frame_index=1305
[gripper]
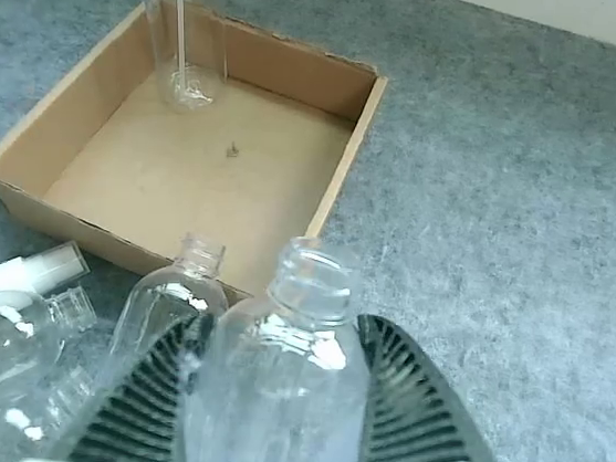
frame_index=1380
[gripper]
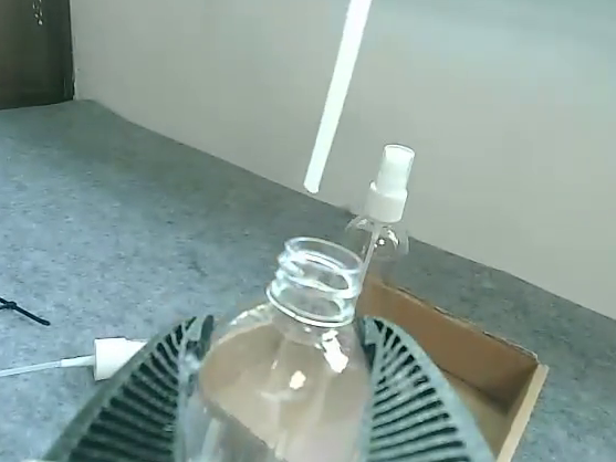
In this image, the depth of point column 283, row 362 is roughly 0.109 m.
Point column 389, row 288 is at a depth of 0.343 m.
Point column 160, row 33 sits 0.593 m from the camera.
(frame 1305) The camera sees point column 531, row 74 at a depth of 0.369 m.
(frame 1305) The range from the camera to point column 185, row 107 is 0.310 m.
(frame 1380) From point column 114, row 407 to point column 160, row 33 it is 0.590 m.
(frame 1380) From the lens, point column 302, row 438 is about 0.104 m away.
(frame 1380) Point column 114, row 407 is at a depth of 0.086 m.
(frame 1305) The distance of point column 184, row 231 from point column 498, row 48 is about 0.277 m.
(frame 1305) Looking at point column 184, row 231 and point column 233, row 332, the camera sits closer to point column 233, row 332.
